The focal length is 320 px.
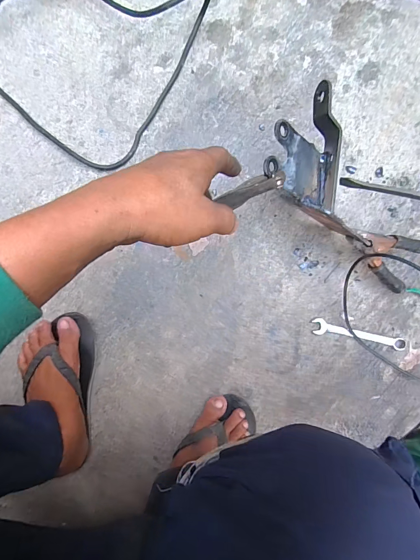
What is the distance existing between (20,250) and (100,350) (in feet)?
1.291

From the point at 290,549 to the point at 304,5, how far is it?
776mm

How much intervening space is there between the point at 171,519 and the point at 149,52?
0.672m

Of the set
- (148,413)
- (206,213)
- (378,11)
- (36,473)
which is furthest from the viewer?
(378,11)

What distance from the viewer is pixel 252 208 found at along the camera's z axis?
1.829 feet

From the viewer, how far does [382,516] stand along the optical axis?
17.7 centimetres

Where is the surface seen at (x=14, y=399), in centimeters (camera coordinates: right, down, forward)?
(-32.2, 19.7, 53.1)

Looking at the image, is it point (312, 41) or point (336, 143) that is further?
point (312, 41)

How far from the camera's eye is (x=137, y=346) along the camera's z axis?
0.542 meters

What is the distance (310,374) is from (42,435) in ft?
1.353

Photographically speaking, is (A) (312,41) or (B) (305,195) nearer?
(B) (305,195)

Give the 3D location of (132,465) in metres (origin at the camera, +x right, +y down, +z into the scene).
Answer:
(-0.129, 0.309, 0.536)

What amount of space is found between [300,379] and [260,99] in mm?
494

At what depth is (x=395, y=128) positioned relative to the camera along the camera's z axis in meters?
0.579

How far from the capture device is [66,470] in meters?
0.459

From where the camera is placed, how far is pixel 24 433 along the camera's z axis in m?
0.406

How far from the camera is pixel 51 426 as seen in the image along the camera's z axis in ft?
1.422

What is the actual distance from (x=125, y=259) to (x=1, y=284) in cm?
37.2

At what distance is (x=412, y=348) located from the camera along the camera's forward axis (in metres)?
0.559

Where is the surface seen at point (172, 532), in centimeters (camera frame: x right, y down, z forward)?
(-2.6, 17.5, 22.4)

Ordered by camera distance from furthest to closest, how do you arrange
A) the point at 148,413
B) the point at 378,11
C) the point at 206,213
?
the point at 378,11 → the point at 148,413 → the point at 206,213

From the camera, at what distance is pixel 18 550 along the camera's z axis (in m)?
0.353

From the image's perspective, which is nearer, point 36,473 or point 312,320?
point 36,473
